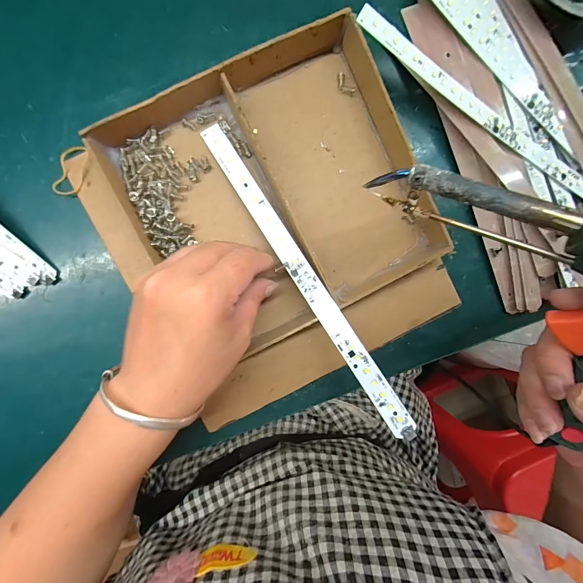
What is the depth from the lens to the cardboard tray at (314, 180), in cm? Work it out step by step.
Opposite edges: (203, 71), (344, 367)
Actual size across the line of sight ≈ 27.4 cm
Size in pixels = √((344 - 203)² + (367 - 71)²) = 328 px
Focal length ≈ 310 px
Distance from the camera = focal length × actual size / size in pixels = 310 × 27.4 / 328 = 25.9 cm
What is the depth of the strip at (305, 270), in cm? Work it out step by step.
Opposite edges: (207, 129), (411, 440)
Actual size across the line of sight ≈ 28.9 cm
Size in pixels = √((411 - 207)² + (440 - 129)²) = 372 px
Distance from the camera = focal length × actual size / size in pixels = 310 × 28.9 / 372 = 24.1 cm
